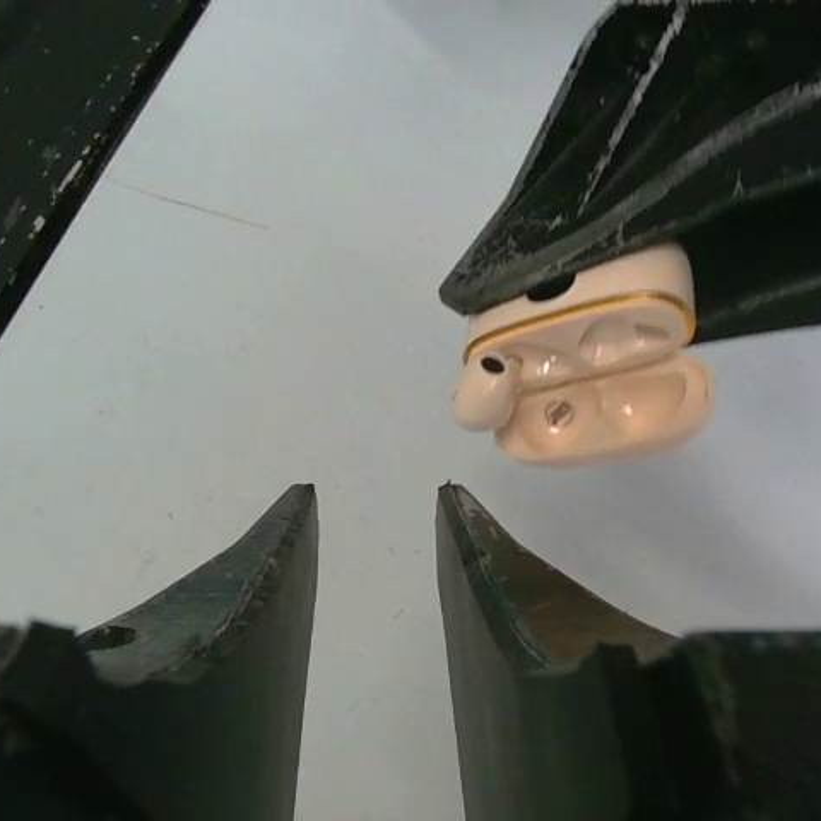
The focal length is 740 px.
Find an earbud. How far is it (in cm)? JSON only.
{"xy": [486, 394], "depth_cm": 16.6}
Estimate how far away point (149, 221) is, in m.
0.325
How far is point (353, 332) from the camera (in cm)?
38.1
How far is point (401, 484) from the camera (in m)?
0.404
